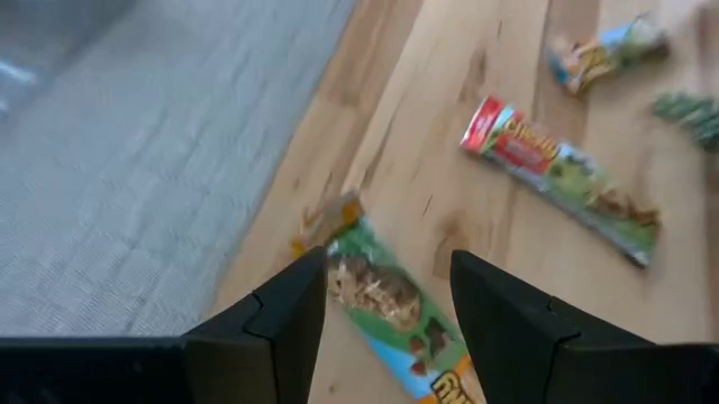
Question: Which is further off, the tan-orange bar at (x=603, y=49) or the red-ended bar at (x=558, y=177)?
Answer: The tan-orange bar

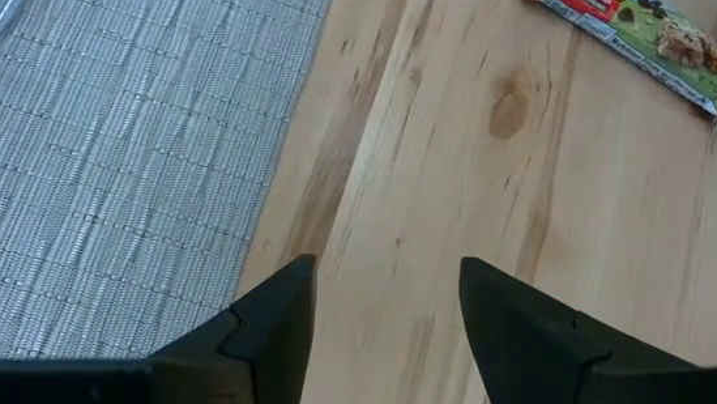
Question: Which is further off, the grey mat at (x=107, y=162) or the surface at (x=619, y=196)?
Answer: The surface at (x=619, y=196)

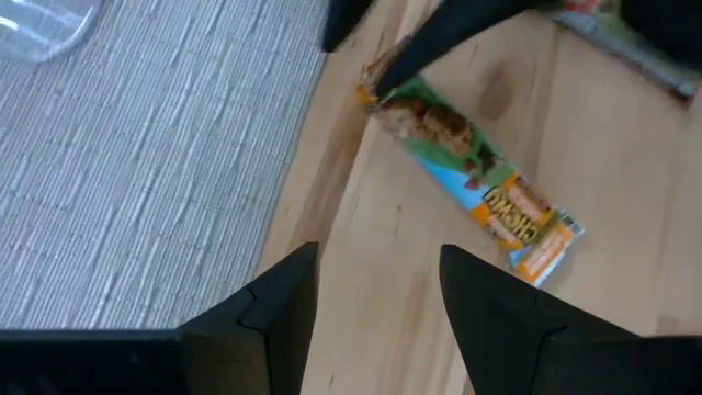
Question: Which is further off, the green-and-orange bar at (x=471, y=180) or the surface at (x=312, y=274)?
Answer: The green-and-orange bar at (x=471, y=180)

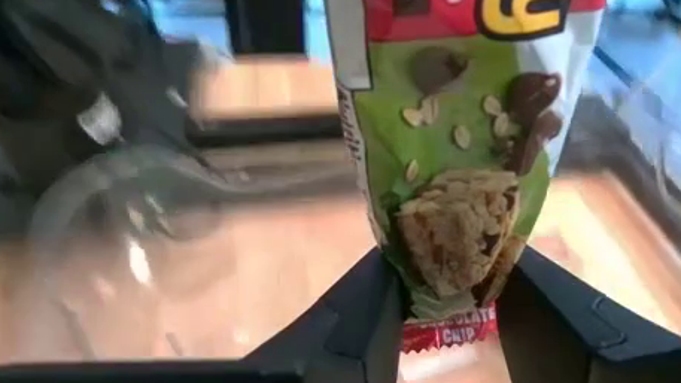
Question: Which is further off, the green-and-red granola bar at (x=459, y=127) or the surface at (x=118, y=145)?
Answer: The surface at (x=118, y=145)

